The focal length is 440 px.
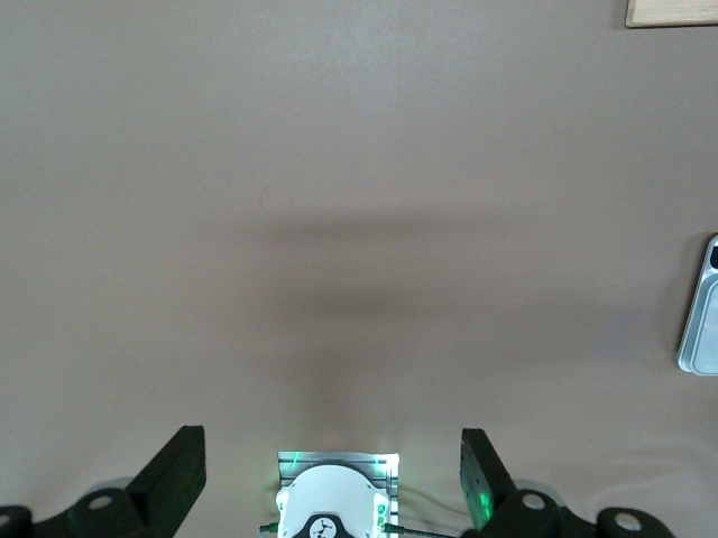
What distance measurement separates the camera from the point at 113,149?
543 millimetres

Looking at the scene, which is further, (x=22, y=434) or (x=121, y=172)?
(x=22, y=434)

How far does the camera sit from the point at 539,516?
0.323 feet

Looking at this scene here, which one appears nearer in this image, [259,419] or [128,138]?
[128,138]

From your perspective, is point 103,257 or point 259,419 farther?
point 259,419

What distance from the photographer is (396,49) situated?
1.630 ft

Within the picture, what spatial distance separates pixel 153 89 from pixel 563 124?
1.625 feet

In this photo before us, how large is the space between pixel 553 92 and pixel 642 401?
474mm

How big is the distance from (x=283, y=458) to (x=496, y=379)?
36.4cm

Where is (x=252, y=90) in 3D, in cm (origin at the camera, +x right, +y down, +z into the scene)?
(-13.1, -21.9, 51.6)

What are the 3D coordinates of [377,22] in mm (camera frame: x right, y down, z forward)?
(17, -284, 488)

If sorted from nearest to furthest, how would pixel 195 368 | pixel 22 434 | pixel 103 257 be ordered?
pixel 103 257, pixel 195 368, pixel 22 434

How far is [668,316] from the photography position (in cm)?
60.2

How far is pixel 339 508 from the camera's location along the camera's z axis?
2.095 feet

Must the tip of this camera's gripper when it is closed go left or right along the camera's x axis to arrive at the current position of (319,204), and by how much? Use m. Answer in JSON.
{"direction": "left", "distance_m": 0.045}

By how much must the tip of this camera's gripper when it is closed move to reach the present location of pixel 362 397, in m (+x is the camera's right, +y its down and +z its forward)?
(0.011, 0.125, 0.495)

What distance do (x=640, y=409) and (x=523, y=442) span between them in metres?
0.180

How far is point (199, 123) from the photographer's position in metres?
0.530

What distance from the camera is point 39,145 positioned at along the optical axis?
54.4cm

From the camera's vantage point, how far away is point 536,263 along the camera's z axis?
580 mm

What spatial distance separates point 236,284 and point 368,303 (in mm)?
185

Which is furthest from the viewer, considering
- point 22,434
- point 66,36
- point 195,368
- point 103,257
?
point 22,434

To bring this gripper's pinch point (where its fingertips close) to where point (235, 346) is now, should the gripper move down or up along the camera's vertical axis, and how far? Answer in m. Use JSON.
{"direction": "down", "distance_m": 0.045}

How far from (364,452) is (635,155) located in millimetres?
571

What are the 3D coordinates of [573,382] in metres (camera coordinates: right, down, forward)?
(0.314, 0.162, 0.642)

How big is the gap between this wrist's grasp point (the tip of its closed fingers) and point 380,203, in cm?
42.4

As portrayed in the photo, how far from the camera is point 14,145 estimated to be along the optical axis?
0.545m
